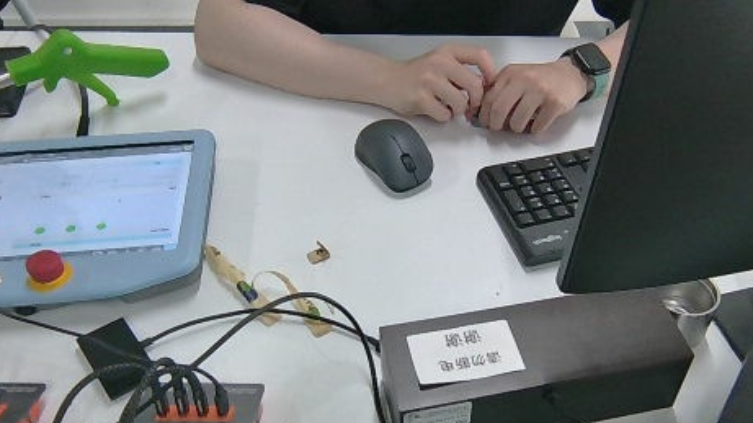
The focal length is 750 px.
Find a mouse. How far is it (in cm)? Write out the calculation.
Position in the image: (392, 149)
Endpoints: (367, 125), (424, 182)
Span in pixels = √((424 − 367)² + (182 − 125)²) = 81 px
Real span ≈ 9.0 cm
Depth = focal length × real span ÷ span in pixels = 750 × 9.0 ÷ 81 = 83.3 cm
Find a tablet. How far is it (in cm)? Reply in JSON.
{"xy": [30, 222], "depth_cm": 70.6}
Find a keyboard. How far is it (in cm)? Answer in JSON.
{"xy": [530, 193], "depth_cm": 76.5}
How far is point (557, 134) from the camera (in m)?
0.86
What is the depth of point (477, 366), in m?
0.55
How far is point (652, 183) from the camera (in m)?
0.44
